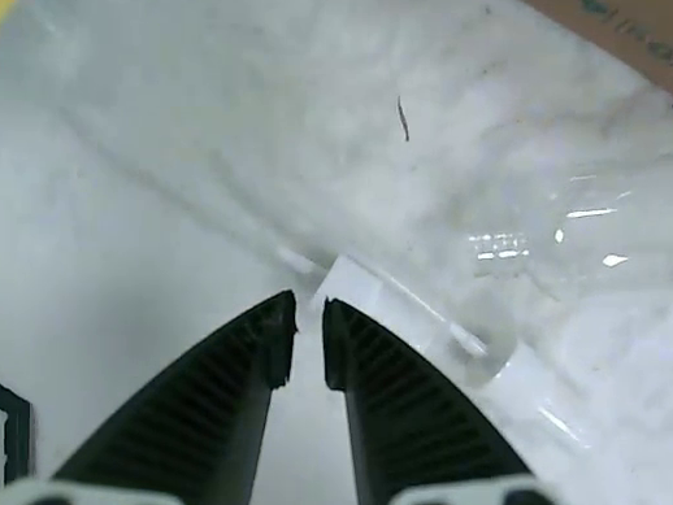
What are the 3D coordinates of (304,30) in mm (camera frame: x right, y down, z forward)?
(-11, -75, 198)

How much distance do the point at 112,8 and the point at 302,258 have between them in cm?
10.9

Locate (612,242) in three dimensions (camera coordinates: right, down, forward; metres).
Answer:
(0.090, -0.003, 0.192)

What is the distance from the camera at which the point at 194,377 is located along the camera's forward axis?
0.356ft

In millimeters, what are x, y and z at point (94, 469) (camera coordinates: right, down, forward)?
(-35, 31, 85)

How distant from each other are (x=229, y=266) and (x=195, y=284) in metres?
0.01

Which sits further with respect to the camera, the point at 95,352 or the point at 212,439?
the point at 95,352

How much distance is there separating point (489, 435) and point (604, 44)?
0.14 meters

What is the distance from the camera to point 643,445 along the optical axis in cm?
19.4

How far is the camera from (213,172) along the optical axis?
20.3 centimetres

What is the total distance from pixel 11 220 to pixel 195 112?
0.252 ft

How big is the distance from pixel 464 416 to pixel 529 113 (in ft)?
0.41

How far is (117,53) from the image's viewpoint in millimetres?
204

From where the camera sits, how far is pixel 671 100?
18.9cm

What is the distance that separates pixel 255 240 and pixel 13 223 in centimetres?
8.8

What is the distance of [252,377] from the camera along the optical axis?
0.377 feet

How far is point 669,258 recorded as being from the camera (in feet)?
0.63

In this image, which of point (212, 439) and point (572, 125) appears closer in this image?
point (212, 439)

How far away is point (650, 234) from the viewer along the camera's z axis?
0.19 metres

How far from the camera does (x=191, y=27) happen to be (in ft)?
0.66
